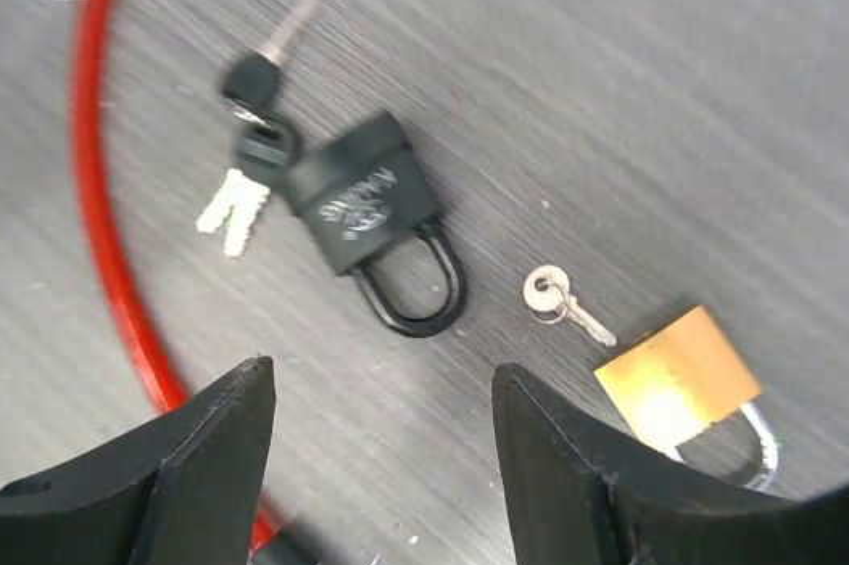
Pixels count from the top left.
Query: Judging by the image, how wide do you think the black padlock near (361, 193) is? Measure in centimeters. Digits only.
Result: 5.0
